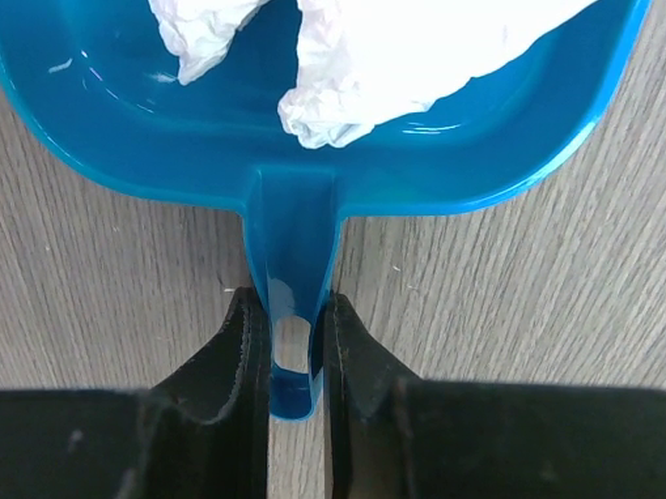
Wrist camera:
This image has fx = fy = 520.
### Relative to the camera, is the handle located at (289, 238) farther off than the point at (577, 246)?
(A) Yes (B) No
B

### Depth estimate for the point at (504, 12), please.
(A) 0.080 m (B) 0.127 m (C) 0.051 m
A

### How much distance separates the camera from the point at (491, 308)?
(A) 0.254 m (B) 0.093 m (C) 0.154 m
C

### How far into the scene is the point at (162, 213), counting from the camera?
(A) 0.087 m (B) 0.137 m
B

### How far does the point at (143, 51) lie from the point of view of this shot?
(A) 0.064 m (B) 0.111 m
B

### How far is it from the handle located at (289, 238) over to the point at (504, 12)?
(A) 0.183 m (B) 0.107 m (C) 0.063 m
C

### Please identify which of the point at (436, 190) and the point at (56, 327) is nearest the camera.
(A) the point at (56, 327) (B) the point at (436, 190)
B

